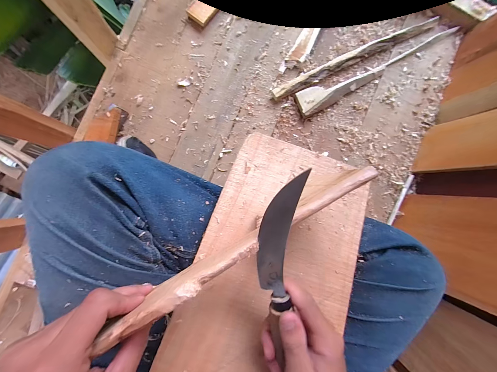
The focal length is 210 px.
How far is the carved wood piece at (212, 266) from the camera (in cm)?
16.5
